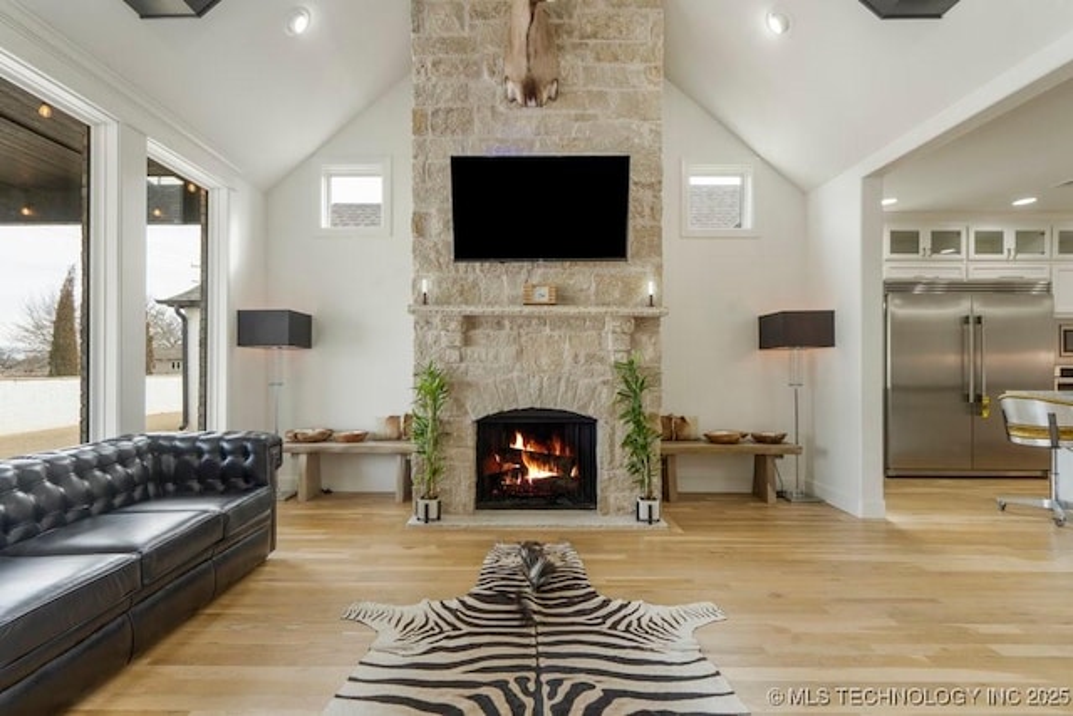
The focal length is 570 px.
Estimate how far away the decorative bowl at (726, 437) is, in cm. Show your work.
Edges: (704, 437), (744, 437)
Actual size ~ 34.9 cm
Size in pixels = 744 - 704 = 40 px
Depth = focal length * actual size / size in pixels = 570 * 34.9 / 40 = 497.3 cm
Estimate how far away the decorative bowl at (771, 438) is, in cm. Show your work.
Edges: (751, 435), (787, 435)
Actual size ~ 32.1 cm
Size in pixels = 787 - 751 = 36 px
Depth = focal length * actual size / size in pixels = 570 * 32.1 / 36 = 508.2 cm
